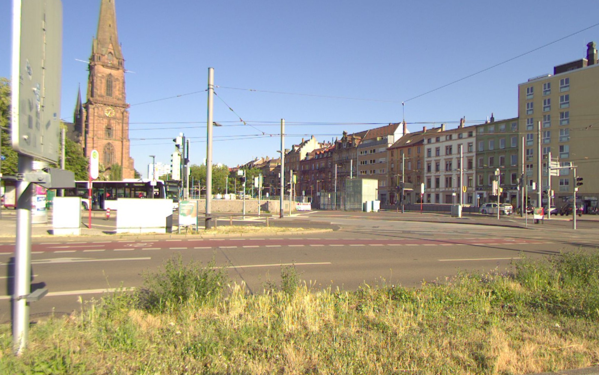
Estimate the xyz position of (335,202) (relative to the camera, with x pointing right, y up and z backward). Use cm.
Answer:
(627, -245, -6644)

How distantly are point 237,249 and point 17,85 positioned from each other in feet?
25.4

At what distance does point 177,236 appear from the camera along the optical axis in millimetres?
13185

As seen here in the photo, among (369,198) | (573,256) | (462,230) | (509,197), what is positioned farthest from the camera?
(509,197)

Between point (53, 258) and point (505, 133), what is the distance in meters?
78.8

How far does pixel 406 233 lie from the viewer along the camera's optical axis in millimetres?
16333

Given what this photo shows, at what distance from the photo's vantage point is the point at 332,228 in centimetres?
1792

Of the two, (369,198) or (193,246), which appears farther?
(369,198)

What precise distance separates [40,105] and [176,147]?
58.6 feet

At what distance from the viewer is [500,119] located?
7355 cm

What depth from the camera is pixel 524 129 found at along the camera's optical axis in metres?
69.2

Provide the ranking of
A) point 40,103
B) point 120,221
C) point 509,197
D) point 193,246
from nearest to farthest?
1. point 40,103
2. point 193,246
3. point 120,221
4. point 509,197

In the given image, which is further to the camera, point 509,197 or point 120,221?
point 509,197

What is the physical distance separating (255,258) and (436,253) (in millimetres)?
5051

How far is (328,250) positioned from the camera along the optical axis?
419 inches

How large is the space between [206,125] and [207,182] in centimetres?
251

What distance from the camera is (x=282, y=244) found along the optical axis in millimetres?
11608

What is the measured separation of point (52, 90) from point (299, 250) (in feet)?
24.3

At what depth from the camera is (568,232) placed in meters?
18.1

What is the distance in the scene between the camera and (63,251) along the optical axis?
9861 mm

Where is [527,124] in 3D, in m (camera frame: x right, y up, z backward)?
(41.62, 11.08, -69.08)

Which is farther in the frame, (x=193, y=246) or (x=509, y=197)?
(x=509, y=197)

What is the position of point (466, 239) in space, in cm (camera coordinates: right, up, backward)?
(632, -189, -1435)
